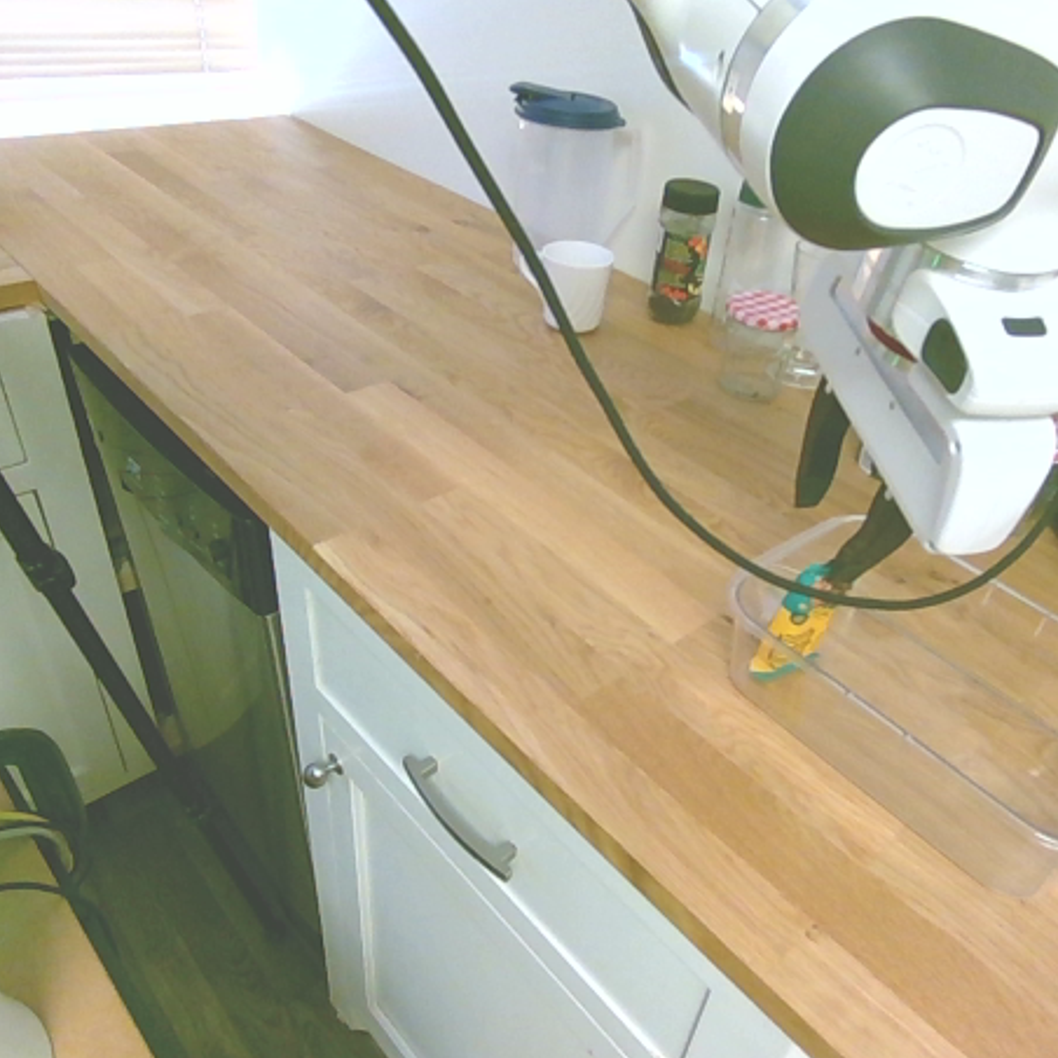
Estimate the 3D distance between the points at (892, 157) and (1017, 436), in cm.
14.4
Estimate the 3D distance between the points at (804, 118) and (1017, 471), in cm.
18.6
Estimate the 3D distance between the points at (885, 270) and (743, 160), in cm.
9.9
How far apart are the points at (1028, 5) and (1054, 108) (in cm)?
3.5
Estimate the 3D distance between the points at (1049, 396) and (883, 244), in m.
0.10
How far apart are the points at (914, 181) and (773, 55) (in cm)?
6.7
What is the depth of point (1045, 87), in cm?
31.6
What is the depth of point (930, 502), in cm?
44.3
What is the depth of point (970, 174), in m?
0.33
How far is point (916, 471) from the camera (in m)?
0.45
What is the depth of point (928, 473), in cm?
44.3
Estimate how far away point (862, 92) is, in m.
0.31
